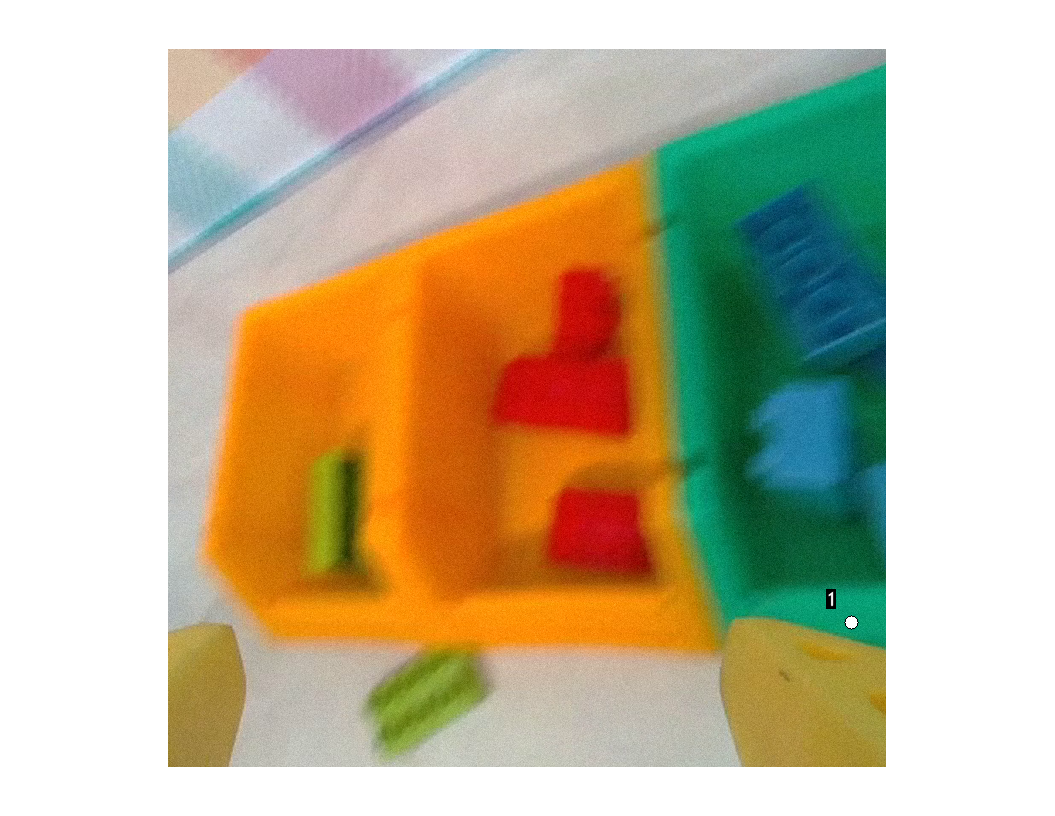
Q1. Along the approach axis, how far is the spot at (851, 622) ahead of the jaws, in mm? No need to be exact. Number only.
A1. 85

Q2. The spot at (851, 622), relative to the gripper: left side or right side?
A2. right

